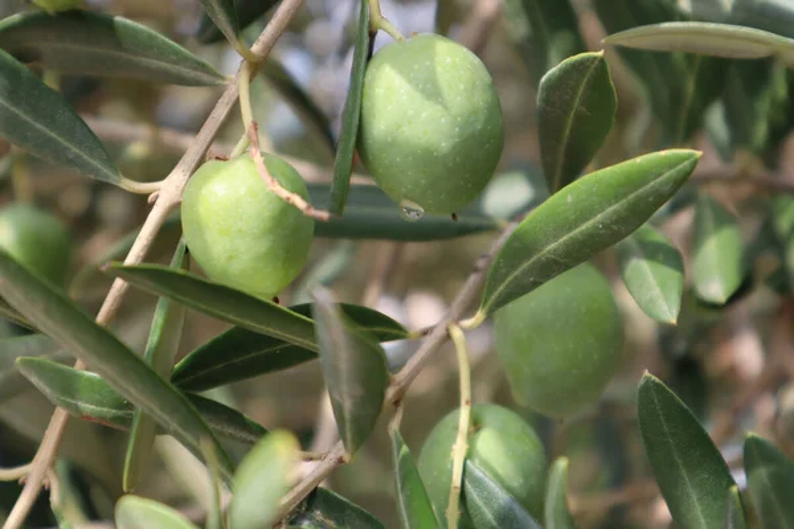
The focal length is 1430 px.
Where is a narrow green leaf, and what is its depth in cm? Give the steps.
Position in the image: (121, 410)
Opposite edges: (20, 370), (266, 431)
Apparent size = √((266 − 20)² + (431 − 370)²) = 253 px
Physical size ≈ 3.7 cm
Depth = focal length × physical size ÷ apparent size = 1430 × 3.7 ÷ 253 = 20.9 cm
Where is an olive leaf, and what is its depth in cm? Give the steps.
Position in the image: (584, 221)
Opposite edges: (478, 314), (698, 152)
Apparent size = √((698 − 478)² + (314 − 152)²) = 273 px
Physical size ≈ 3.8 cm
Depth = focal length × physical size ÷ apparent size = 1430 × 3.8 ÷ 273 = 19.9 cm
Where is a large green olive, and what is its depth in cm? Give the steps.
Position in the image: (430, 123)
Opposite edges: (418, 35), (442, 212)
Apparent size = √((442 − 418)² + (212 − 35)²) = 179 px
Physical size ≈ 2.6 cm
Depth = focal length × physical size ÷ apparent size = 1430 × 2.6 ÷ 179 = 20.8 cm
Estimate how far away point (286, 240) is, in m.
0.20
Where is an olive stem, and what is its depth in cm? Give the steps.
Position in the image: (277, 185)
Opposite edges: (249, 128), (324, 221)
Apparent size = √((324 − 249)² + (221 − 128)²) = 119 px
Physical size ≈ 1.6 cm
Depth = focal length × physical size ÷ apparent size = 1430 × 1.6 ÷ 119 = 19.2 cm
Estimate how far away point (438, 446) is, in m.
0.22
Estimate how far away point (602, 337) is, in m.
0.23
